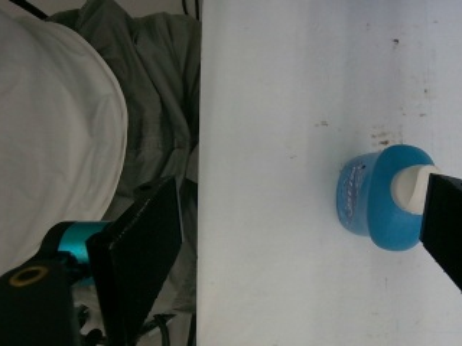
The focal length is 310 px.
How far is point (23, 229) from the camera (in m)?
0.325
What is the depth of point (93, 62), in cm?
40.2
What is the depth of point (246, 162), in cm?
40.7
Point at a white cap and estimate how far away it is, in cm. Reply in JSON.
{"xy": [409, 182], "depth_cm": 20.5}
